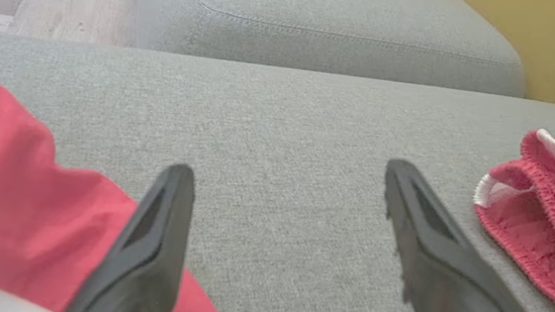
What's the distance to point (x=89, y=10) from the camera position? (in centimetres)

121.2

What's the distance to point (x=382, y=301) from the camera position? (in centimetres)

22.5

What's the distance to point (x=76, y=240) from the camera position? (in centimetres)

17.6

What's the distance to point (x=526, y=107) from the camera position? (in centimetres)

48.3

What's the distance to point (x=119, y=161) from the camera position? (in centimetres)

25.5

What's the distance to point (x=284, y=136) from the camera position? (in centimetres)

31.3

